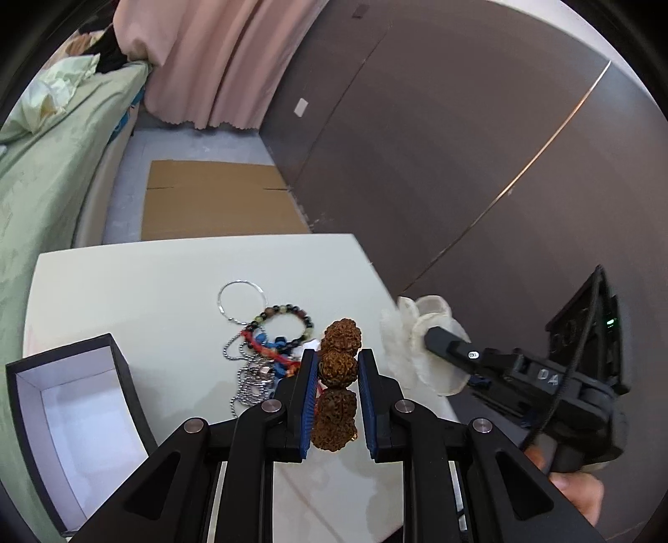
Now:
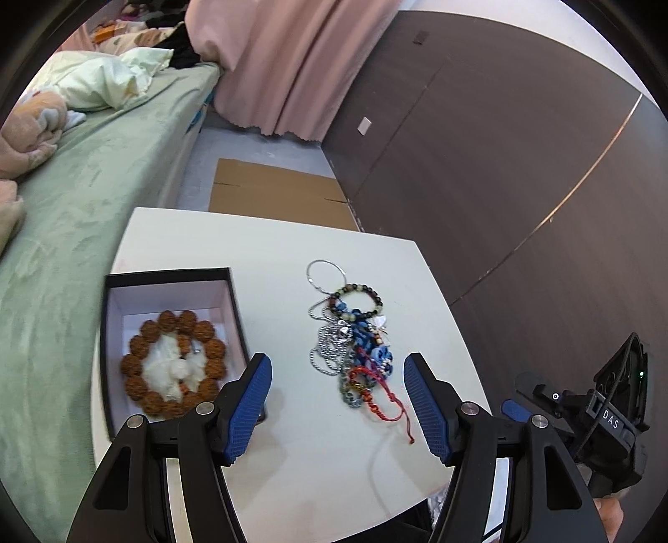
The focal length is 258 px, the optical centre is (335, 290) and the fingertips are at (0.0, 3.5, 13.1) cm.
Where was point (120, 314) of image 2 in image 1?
[38, 391]
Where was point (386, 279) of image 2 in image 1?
[321, 286]
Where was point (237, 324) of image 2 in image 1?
[123, 392]
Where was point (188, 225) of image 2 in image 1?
[99, 267]
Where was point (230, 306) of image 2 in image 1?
[116, 373]
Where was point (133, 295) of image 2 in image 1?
[38, 374]
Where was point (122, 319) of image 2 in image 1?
[41, 395]
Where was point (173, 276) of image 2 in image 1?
[63, 352]
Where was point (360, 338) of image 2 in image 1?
[284, 379]
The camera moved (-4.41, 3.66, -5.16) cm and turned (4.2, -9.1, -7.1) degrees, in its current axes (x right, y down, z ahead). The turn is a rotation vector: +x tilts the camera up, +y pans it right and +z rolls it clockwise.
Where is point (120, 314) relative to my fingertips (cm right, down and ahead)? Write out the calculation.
Same point in image 1: (38, 391)
Lens distortion: too large to triangulate
Estimated depth ~ 16.0 cm
Right of the camera ~ -18.1 cm
Down from the camera ~ 2.0 cm
From the fingertips = (right, down, depth) - fingertips = (-18.1, 2.0, 16.0) - (0.0, 3.5, 13.1) = (-18.1, -1.5, 2.9) cm
Is that point where the fingertips would close? no
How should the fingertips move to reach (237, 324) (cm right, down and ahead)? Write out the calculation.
Same point in image 1: (123, 392)
Lens distortion: too large to triangulate
Estimated depth ~ 16.7 cm
Right of the camera ~ -6.7 cm
Down from the camera ~ 2.3 cm
From the fingertips = (right, down, depth) - fingertips = (-6.7, 2.3, 16.7) - (0.0, 3.5, 13.1) = (-6.7, -1.2, 3.6) cm
Is that point where the fingertips would close? no
